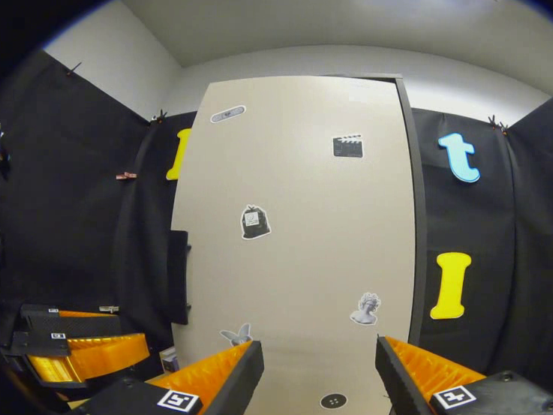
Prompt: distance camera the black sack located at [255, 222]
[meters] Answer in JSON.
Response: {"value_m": 0.345}

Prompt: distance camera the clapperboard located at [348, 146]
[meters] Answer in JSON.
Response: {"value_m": 0.349}

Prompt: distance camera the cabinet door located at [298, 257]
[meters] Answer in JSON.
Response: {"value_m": 0.321}

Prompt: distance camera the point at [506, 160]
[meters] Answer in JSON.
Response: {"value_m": 0.781}

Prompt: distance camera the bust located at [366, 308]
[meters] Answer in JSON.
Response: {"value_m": 0.281}

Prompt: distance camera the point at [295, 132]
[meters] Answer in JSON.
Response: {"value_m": 0.373}

